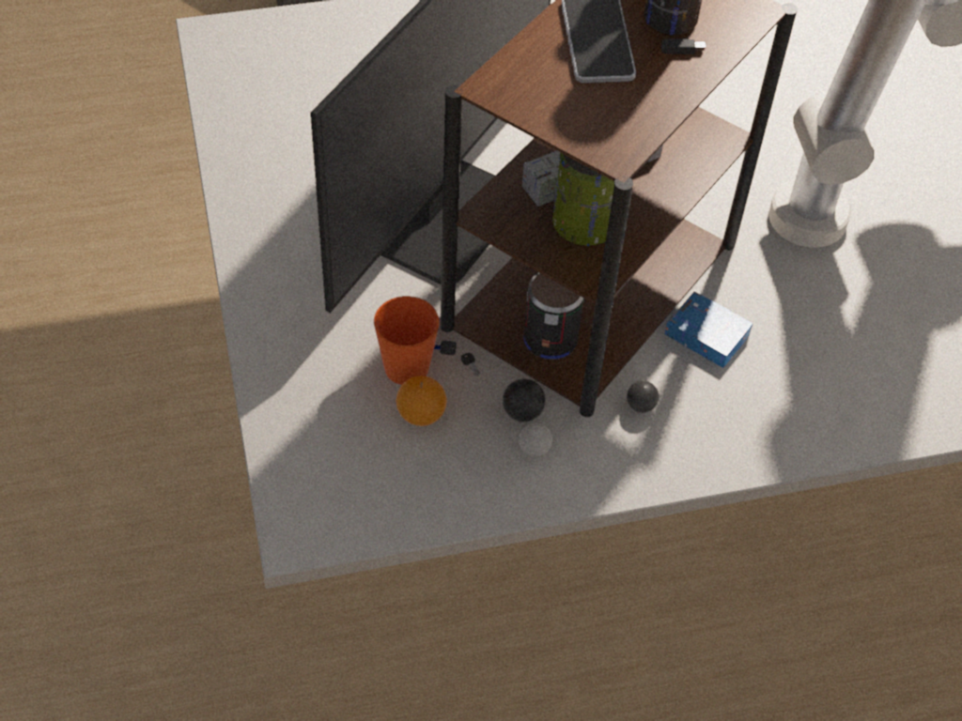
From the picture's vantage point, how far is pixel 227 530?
277.9cm

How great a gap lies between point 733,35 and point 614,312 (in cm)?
44.8

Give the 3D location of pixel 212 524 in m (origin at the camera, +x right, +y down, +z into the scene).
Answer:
(-0.508, 0.310, 2.786)

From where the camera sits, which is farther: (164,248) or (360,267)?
(164,248)

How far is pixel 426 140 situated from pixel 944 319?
76.7cm

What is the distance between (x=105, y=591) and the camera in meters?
2.693

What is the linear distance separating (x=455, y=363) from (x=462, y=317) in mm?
76

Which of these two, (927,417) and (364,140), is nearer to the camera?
(364,140)

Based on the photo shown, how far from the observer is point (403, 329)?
196.3 centimetres

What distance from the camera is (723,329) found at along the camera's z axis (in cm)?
200.1

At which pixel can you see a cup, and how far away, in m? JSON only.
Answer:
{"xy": [406, 329], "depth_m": 1.964}

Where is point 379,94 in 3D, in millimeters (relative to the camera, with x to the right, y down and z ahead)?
(-122, -318, 1758)

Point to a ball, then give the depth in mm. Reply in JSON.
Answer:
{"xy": [535, 439], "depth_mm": 1869}

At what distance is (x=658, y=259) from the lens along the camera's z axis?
210.2 centimetres

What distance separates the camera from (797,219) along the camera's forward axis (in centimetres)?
211.9

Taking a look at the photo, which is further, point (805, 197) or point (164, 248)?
point (164, 248)

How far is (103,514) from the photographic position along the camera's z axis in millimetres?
2790

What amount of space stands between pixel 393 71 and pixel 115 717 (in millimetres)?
1352

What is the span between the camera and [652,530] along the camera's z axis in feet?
9.227
